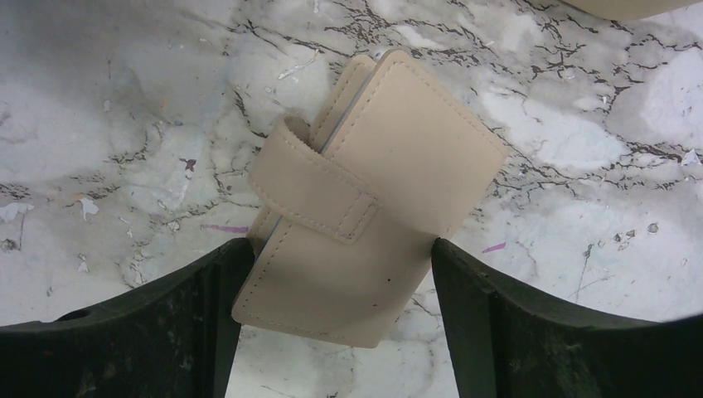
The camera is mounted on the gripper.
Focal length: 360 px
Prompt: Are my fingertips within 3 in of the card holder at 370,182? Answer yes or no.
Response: Yes.

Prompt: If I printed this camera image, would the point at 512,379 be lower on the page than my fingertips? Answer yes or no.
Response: Yes.

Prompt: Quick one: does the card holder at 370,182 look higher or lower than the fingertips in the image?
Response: Higher.

